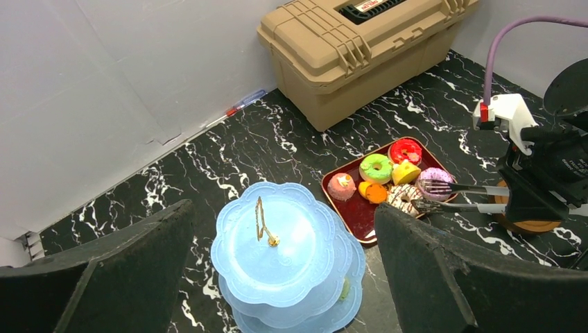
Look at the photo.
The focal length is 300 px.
**How wide is the green donut where the fingers would close on it? A rough figure will do. Reply in plain English.**
Somewhere near 6cm.

**Could you estimate how far the dark red tray is from the camera? A rough figure will do. Reply in plain English.**
Its depth is about 60cm.

